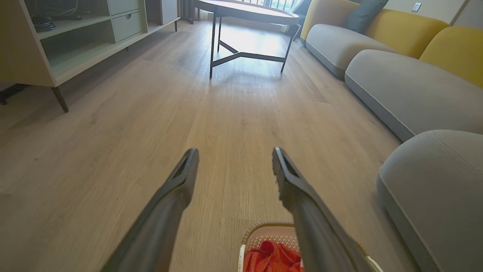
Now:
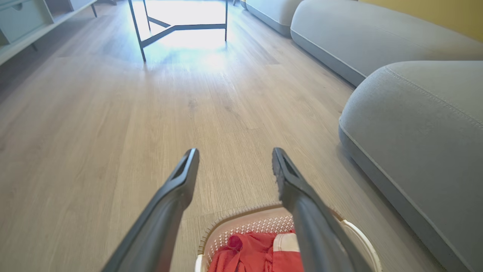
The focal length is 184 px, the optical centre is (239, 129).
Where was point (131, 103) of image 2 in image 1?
[195, 111]
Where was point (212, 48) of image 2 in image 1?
[268, 77]
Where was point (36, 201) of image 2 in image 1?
[113, 170]
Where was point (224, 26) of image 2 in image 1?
[282, 60]
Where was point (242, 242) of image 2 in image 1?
[273, 249]
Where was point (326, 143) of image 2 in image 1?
[362, 188]
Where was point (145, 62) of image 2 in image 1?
[210, 78]
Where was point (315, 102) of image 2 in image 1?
[357, 146]
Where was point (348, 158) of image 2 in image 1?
[382, 208]
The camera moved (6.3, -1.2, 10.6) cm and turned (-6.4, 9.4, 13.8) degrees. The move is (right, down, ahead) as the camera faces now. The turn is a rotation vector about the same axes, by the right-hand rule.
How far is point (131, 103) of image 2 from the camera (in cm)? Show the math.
In image 1: (195, 111)
Lens distortion: small
With the camera's turn undone = (195, 111) rotated by (6.4, -9.4, -13.8) degrees = (155, 104)
Disparity in x = 155 - 131 = 24 px
Pixels from centre = 155 - 239 = -84 px
Depth = (focal length * move right - pixels from centre * move ahead) / disparity = (184 * 6.3 - (-84) * 10.6) / 24 = (1159.2 - (-890.4)) / 24 = 2049.6 / 24 = 85.4 cm
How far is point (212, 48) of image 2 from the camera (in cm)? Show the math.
In image 1: (268, 77)
Lens distortion: small
With the camera's turn undone = (268, 77) rotated by (6.4, -9.4, -13.8) degrees = (222, 53)
Disparity in x = 222 - 212 = 10 px
Pixels from centre = 222 - 239 = -17 px
Depth = (focal length * move right - pixels from centre * move ahead) / disparity = (184 * 6.3 - (-17) * 10.6) / 10 = (1159.2 - (-180.2)) / 10 = 1339.4 / 10 = 133.9 cm
